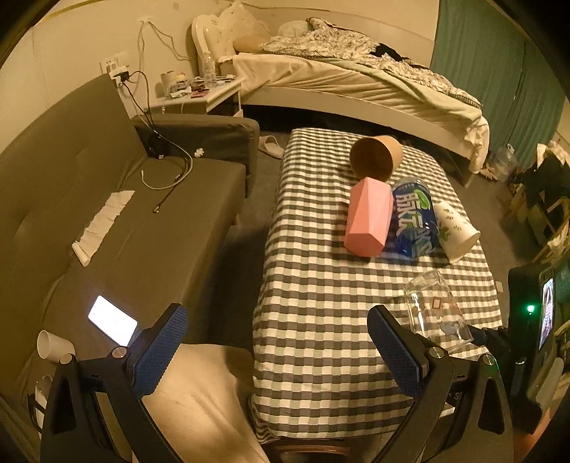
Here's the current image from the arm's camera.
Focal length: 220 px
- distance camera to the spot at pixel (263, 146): 129.3 centimetres
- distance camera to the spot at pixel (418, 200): 24.9 centimetres
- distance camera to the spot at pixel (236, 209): 76.1 centimetres
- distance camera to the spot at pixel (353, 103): 109.3 centimetres
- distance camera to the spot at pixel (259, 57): 100.1 centimetres
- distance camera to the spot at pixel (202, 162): 72.9 centimetres
